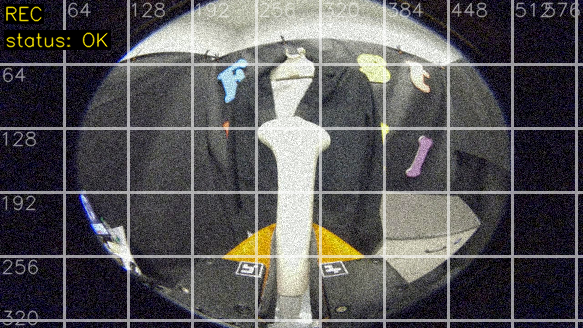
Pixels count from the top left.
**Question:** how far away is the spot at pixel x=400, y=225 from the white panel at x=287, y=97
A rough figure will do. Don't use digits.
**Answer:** fifty-two centimetres

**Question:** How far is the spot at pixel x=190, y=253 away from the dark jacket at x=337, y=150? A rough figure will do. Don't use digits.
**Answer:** one hundred thirty-seven centimetres

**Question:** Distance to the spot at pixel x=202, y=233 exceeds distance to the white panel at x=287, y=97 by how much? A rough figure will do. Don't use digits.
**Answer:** fifty-two centimetres

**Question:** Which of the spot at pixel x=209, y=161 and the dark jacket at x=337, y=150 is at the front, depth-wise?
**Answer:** the dark jacket at x=337, y=150

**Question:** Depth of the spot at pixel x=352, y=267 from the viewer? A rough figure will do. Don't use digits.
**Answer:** six centimetres

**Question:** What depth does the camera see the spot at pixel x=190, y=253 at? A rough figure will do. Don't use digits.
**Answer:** seventy-three centimetres

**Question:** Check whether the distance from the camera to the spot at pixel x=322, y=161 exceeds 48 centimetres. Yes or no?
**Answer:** no

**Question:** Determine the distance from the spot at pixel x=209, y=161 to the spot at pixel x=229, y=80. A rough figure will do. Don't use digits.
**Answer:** seventy centimetres

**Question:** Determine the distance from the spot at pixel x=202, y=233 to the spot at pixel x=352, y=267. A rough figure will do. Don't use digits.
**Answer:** one hundred twenty-seven centimetres

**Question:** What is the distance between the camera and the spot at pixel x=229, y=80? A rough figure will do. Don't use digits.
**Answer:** seventy-nine centimetres

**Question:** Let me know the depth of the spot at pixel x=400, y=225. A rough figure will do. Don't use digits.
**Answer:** thirty-one centimetres

